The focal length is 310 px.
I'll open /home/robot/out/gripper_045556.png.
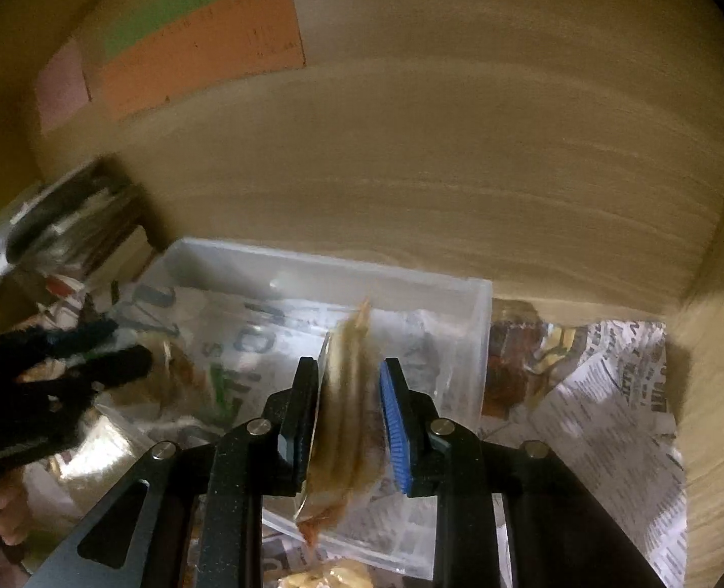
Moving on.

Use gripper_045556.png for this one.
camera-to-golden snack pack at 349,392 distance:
104 millimetres.
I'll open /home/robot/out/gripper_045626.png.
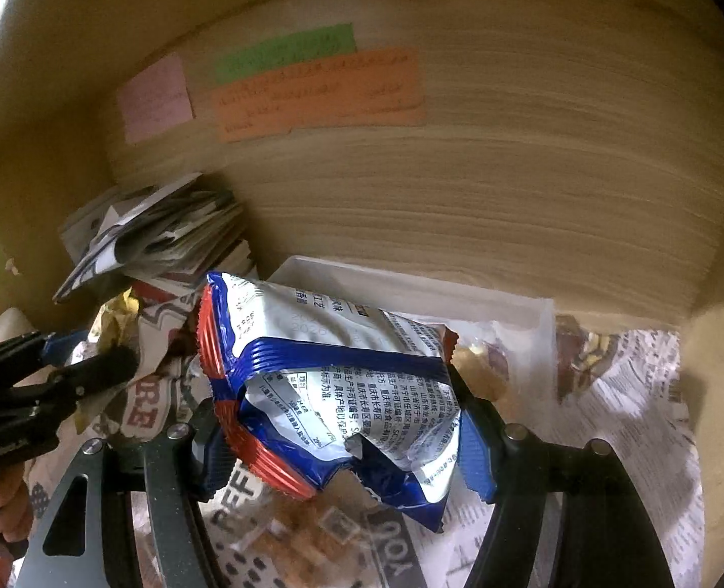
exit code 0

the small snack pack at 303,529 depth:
151 millimetres.
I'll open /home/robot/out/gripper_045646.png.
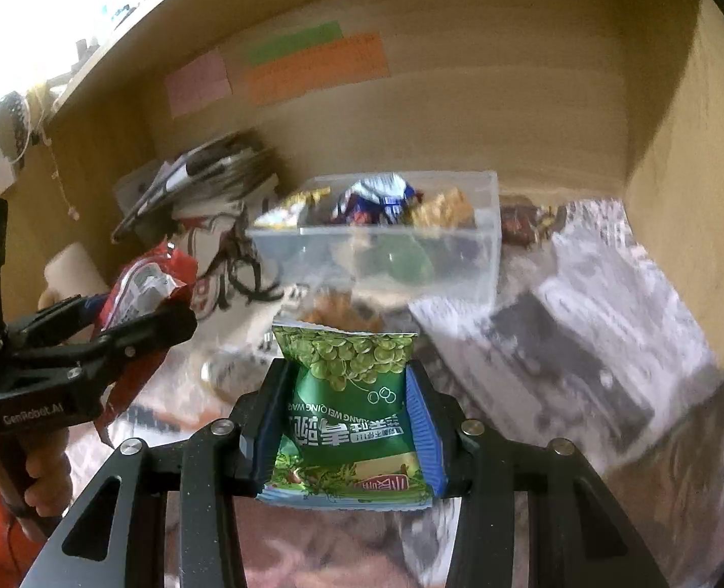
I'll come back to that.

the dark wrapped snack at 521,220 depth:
360 millimetres.
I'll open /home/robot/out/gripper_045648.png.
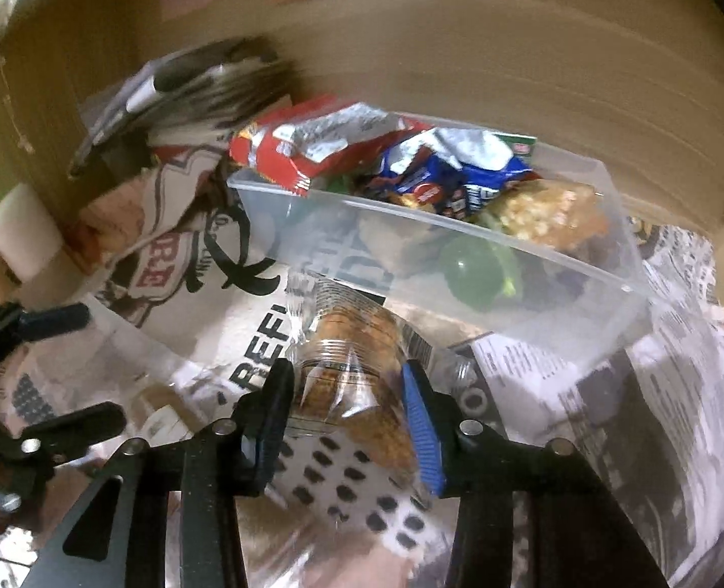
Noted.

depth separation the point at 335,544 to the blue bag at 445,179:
49 millimetres.
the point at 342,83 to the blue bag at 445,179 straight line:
200 millimetres.
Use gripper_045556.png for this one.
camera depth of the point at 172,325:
247 millimetres.
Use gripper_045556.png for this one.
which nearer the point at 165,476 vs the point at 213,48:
The point at 165,476.
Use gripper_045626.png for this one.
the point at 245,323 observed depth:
88 millimetres.
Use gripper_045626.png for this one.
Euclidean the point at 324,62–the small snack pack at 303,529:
334 millimetres.
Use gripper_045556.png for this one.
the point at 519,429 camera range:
185 millimetres.
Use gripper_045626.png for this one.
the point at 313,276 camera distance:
323 millimetres.
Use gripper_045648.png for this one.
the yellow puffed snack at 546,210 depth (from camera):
132 millimetres.
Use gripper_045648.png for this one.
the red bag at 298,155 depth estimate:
149 millimetres.
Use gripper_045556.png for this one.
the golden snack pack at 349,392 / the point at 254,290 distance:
203 millimetres.
